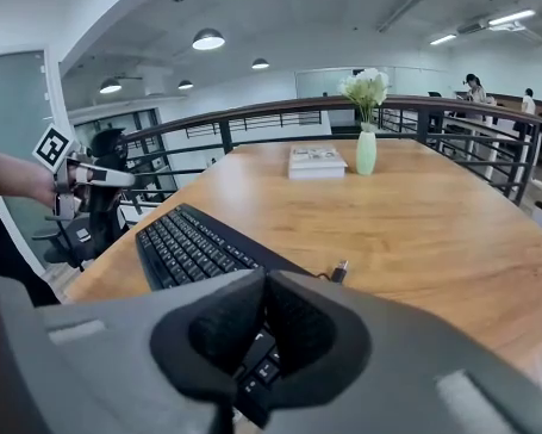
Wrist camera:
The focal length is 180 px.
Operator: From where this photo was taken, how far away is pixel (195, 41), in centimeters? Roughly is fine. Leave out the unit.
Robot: 177
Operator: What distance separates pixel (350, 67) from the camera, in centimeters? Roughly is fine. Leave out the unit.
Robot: 408
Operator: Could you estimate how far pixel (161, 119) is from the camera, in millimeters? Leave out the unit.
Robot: 5414
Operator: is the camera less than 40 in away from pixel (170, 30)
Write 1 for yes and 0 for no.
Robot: 0
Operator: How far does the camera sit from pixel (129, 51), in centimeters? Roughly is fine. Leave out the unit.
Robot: 254
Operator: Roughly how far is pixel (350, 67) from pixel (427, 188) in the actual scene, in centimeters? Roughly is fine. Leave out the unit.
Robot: 615
